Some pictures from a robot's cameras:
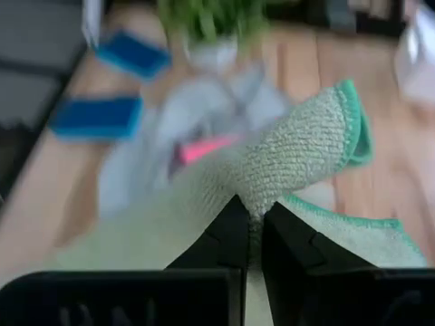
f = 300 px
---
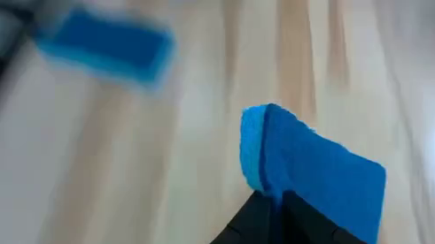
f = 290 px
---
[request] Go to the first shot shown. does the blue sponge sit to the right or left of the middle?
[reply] Left.
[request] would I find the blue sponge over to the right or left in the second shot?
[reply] Left.
